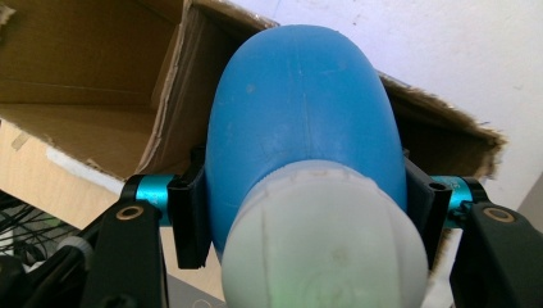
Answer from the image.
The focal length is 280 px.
(1) I'd like to know the distance between the spot at (159,181) and the white cap at (323,236). (Unit: cm) A rough figure will do. Number only.
Solution: 6
(2) What is the distance between the camera and the spot at (64,64), in cm? A rough figure will do. Number only.
Solution: 19
(3) Say which is more distant from the camera: the spot at (309,89) or the white cap at (323,236).
Solution: spot at (309,89)
